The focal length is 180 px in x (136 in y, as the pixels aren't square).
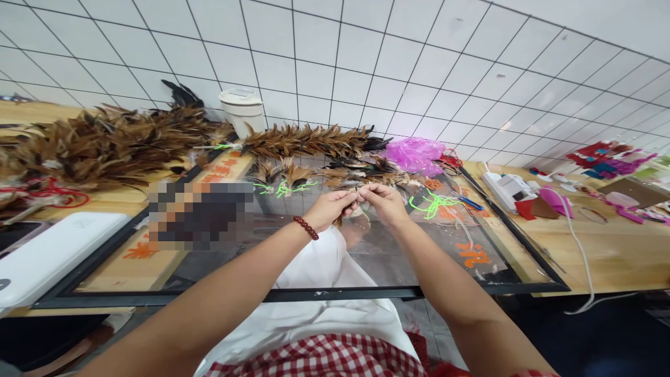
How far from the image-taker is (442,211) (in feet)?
1.42

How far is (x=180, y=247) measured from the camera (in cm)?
33.9

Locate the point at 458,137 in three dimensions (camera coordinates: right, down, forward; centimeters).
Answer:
(45.4, -24.8, 60.5)

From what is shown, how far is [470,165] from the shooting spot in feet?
2.26

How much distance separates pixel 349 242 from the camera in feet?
3.46

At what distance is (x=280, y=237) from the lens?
279 millimetres

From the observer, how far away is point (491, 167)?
0.70 metres

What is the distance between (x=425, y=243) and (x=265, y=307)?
0.33 meters

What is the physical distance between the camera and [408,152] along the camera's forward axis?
52.7cm

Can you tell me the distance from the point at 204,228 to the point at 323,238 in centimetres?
23.1

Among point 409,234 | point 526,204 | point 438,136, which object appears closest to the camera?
point 409,234

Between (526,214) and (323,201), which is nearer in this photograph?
(323,201)

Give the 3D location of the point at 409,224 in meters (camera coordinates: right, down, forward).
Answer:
(0.132, 0.085, 0.303)

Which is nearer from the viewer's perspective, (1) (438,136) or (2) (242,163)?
(2) (242,163)

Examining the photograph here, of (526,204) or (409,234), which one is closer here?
(409,234)

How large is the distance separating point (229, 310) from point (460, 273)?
301 mm

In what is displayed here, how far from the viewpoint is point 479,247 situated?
1.159 feet

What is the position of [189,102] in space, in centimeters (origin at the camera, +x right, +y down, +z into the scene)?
(-39.2, -31.2, 55.7)

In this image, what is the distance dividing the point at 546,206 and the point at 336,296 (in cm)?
71.3

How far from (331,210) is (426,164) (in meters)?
0.39

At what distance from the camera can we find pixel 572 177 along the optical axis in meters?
0.67

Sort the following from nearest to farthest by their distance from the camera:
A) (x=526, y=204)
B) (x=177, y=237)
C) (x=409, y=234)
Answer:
(x=409, y=234), (x=177, y=237), (x=526, y=204)

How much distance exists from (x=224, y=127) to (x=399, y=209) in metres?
0.59
